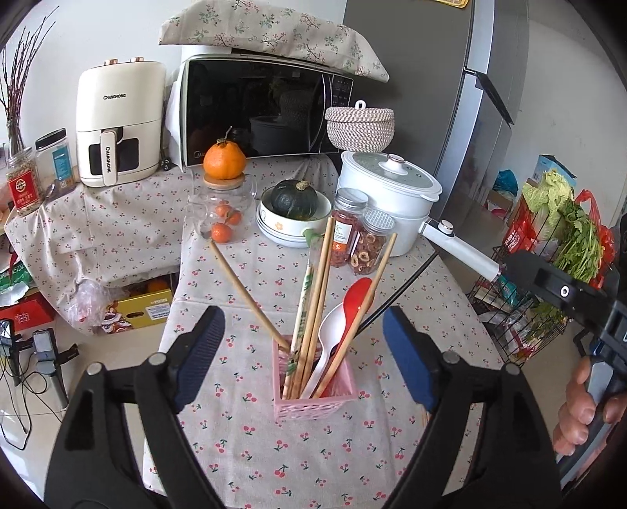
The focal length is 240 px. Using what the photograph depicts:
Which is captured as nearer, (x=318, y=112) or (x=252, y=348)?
(x=252, y=348)

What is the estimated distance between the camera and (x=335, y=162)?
2.590ft

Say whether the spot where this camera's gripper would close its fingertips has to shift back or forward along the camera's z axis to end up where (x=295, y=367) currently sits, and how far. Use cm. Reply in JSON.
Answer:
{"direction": "forward", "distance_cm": 9.9}

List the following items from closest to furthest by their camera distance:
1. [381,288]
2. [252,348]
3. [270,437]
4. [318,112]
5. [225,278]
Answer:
[270,437]
[252,348]
[225,278]
[381,288]
[318,112]

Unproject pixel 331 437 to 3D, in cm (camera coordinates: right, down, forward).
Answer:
(3.5, 23.3, 22.4)

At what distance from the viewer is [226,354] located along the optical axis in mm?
296

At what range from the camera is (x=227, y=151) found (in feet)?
1.276

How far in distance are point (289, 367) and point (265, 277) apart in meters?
0.213

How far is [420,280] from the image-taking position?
479 millimetres

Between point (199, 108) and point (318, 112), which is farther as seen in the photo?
point (318, 112)

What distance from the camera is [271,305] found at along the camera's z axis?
0.375 meters

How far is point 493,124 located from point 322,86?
2.067ft

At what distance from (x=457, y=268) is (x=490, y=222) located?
125.1 centimetres

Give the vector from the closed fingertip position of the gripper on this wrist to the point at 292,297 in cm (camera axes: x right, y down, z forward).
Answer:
(-1.7, 5.0, 26.6)

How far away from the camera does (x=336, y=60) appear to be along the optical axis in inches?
18.16

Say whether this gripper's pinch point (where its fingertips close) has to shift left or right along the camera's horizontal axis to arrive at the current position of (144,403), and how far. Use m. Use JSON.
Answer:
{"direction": "left", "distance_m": 0.045}

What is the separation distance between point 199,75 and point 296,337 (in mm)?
489

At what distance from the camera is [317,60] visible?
445 millimetres

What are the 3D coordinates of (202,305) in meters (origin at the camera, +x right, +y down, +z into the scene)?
(-0.159, 0.092, 0.348)

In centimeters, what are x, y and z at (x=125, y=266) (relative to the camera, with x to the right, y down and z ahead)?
(-44.7, 5.0, 48.5)

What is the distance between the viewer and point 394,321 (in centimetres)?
10.2

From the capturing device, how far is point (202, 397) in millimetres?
239

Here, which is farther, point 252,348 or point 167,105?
point 167,105

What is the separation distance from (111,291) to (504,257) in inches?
38.77

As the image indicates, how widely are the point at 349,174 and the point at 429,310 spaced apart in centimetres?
31.2

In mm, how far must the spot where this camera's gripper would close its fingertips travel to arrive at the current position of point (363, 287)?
95

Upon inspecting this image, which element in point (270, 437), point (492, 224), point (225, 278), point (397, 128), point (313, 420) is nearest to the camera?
point (270, 437)
